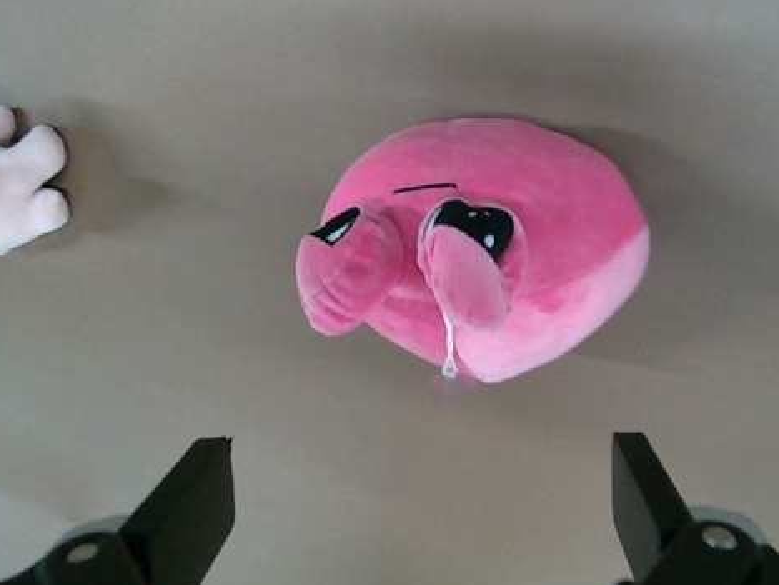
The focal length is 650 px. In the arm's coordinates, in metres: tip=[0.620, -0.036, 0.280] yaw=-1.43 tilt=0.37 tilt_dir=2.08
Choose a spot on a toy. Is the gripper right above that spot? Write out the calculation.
Toy: pixel (481, 242)
Going straight down, the gripper lands at: (545, 269)
Offset right in the image ~ -0.019 m
Offset up in the image ~ 0.022 m
Image right, in the arm's axes = (cos(yaw), sin(yaw)) = (cos(-1.43), sin(-1.43)) = (0.140, -0.990)
Image up, in the arm's axes = (-sin(yaw), cos(yaw)) = (0.990, 0.140)
Move = offset right * image right + offset up * image up = -0.019 * (0.140, -0.990) + 0.022 * (0.990, 0.140) = (0.019, 0.022) m
Target = tip + move = (0.620, -0.036) + (0.019, 0.022) = (0.639, -0.014) m
Length of the move = sqrt(0.019**2 + 0.022**2) = 0.029 m
Lined up (within 0.02 m)? 0.029 >= 0.02, so no
